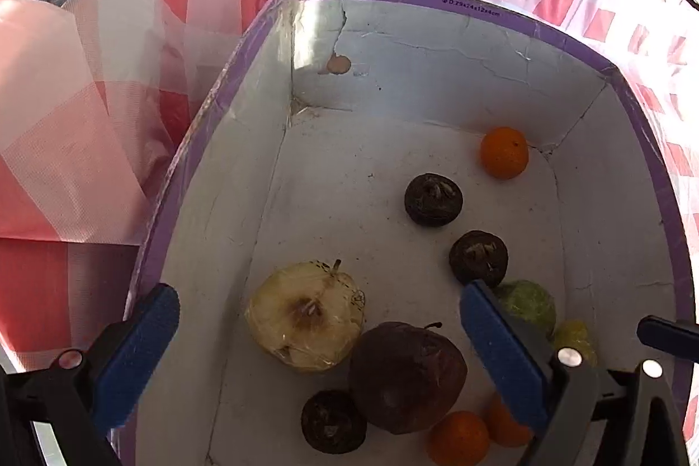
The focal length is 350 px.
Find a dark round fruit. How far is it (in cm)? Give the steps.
Location: (432, 199)
Opposite edges: (433, 173), (433, 226)
Size in the image = 226 − 173 = 53 px
Physical size ≈ 3.6 cm
Distance = focal length × physical size / size in the image = 350 × 3.6 / 53 = 23.8 cm
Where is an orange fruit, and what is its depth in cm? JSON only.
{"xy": [460, 439], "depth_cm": 14.4}
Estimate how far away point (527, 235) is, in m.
0.232
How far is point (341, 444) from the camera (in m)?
0.154
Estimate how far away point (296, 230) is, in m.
0.235
